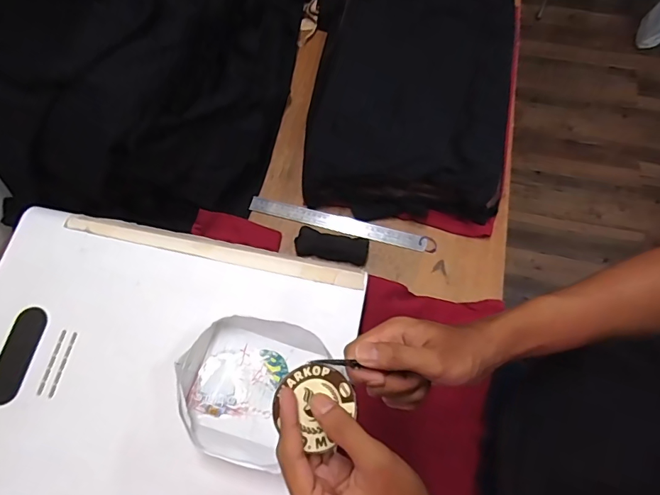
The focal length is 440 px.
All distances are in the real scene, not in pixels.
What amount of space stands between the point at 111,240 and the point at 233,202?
0.762 feet

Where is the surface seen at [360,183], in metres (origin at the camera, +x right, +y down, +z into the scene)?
(0.052, -0.108, 0.744)

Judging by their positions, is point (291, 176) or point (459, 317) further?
point (291, 176)

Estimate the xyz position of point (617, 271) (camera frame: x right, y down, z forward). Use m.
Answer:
(0.259, 0.021, 0.398)

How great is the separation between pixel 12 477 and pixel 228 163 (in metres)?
0.52

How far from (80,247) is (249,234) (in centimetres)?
27.0

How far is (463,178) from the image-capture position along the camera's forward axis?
0.73 metres

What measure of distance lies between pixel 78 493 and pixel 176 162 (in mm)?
451

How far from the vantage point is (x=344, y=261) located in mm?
774

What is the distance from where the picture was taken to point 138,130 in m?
0.63

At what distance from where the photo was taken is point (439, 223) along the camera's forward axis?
794mm

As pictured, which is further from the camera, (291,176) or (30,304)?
(291,176)

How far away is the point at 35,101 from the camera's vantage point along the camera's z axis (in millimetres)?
587

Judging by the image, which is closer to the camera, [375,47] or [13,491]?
[13,491]

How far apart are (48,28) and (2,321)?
0.40 meters

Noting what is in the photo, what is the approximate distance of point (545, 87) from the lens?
1856 millimetres

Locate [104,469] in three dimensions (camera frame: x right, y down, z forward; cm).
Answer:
(-26.1, 25.7, 51.0)

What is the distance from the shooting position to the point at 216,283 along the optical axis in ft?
1.95

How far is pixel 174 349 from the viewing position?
56.1cm

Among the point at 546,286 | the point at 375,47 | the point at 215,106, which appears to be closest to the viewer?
the point at 215,106

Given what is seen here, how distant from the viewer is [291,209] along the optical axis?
0.81m

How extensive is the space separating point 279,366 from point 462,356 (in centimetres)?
26.9

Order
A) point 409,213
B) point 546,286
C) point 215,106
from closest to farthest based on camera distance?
point 215,106
point 409,213
point 546,286
